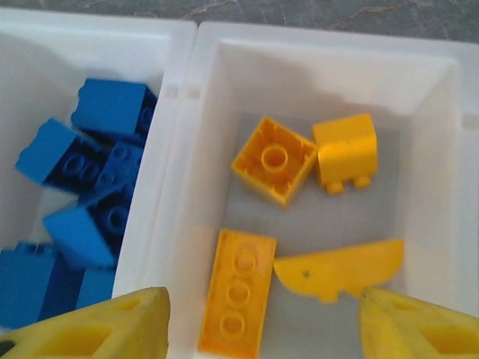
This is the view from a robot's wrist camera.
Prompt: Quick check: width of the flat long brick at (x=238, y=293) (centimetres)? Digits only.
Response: 3

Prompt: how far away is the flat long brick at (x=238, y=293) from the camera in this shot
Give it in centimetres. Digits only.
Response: 19

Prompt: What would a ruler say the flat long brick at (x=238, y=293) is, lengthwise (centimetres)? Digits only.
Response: 6

